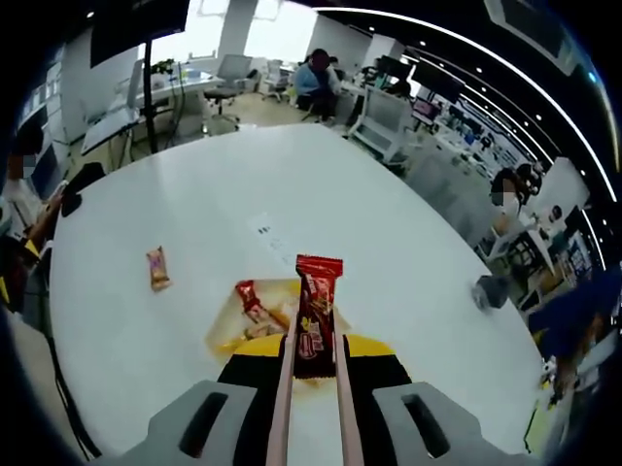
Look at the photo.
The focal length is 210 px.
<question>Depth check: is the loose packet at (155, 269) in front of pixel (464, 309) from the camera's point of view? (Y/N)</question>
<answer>Y</answer>
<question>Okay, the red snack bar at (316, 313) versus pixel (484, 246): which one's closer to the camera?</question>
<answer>the red snack bar at (316, 313)</answer>
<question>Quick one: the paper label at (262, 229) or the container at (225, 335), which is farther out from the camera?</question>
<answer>the paper label</answer>
